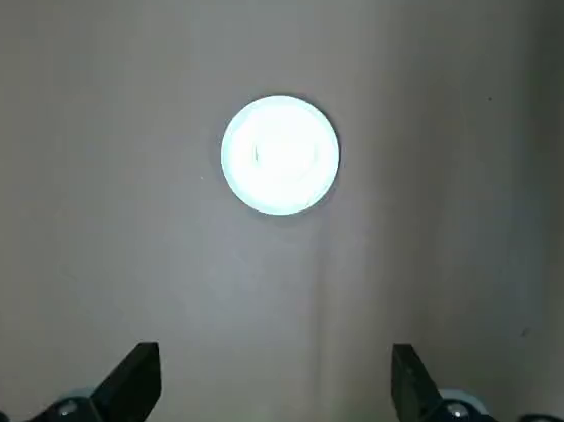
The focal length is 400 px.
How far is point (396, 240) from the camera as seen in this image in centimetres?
64.3

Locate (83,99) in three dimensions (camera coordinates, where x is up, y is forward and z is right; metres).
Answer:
(0.181, 0.656, -0.321)

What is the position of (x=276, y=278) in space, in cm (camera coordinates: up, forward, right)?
(-11.4, 66.8, -0.9)

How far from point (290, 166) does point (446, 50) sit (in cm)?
29.9

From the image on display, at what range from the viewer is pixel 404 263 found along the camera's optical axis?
0.646 meters

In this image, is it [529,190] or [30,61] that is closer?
[529,190]

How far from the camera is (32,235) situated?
0.692 meters

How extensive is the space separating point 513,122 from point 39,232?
80.4cm

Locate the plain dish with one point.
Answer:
(280, 156)

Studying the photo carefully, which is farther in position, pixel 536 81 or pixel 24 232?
pixel 24 232

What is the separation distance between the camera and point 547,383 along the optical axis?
649 millimetres

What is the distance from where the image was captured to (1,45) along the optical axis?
655mm

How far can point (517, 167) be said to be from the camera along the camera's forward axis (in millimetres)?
613

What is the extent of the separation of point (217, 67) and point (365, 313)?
471mm

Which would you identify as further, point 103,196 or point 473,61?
point 103,196

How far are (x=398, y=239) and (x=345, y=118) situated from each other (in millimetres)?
215

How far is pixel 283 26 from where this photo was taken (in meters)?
0.617

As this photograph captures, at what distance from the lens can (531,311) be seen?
0.637 meters
